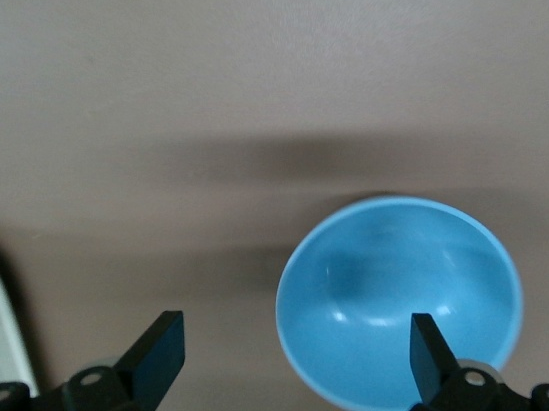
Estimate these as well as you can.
**Which direction, left or right, aligns the end effector with the blue bowl seen at (400, 332)?**
Right.

**What's the distance from my viewpoint to the blue bowl seen at (400, 332), in centimeters?**
25.9 centimeters.

**Along the hand's up/down axis, how far is the blue bowl seen at (400, 332) from the gripper's pointing line, in centimeters?**
5.1 centimeters down.

